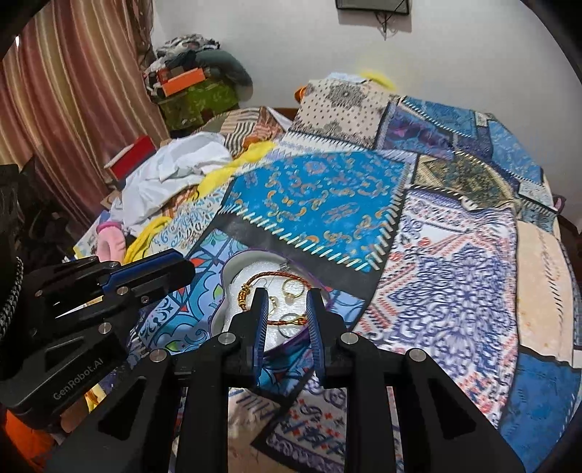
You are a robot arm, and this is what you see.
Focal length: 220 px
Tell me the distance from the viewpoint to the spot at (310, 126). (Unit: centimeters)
50.7cm.
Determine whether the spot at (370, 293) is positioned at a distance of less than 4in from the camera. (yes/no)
No.
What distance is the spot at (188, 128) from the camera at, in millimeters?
1368mm.
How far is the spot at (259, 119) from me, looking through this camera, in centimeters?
88.9cm.
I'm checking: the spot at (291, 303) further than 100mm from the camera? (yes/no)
Yes.
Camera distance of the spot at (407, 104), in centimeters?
47.8cm.
